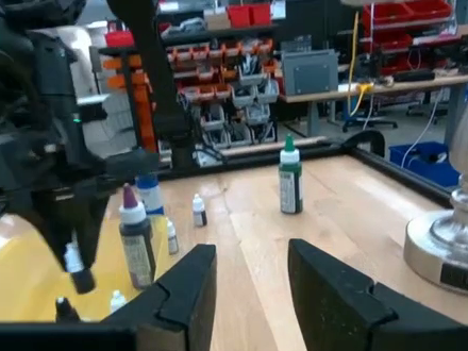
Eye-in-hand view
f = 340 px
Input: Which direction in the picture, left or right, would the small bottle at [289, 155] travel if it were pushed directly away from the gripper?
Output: right
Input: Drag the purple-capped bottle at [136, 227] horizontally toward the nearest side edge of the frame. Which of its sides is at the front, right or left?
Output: left
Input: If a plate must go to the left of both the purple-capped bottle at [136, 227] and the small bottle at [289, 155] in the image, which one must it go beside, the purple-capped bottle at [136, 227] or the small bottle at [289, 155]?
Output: the purple-capped bottle
